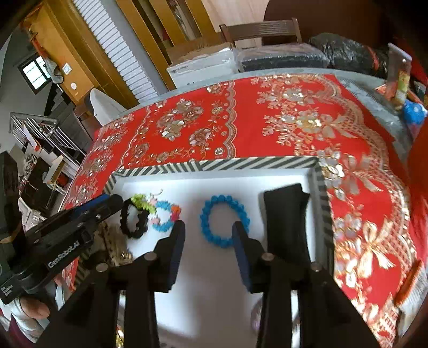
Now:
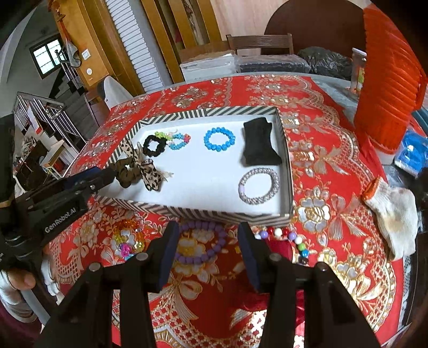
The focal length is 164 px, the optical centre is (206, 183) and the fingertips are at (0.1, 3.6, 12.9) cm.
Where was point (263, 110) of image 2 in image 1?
[294, 163]
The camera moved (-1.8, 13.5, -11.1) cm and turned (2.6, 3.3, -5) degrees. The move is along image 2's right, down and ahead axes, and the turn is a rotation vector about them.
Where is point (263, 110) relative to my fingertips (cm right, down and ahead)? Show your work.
Same point in image 1: (294, 163)
Lens distortion: too large to triangulate
Depth by eye ≈ 28.7 cm
Right of the camera ≈ 11.3 cm
Down from the camera ≈ -14.3 cm
From the fingertips = (right, down, depth) - fingertips = (11.3, -14.3, 28.7) - (0.1, 3.6, 12.9) = (11.2, -17.9, 15.8) cm
Between the fingers? no
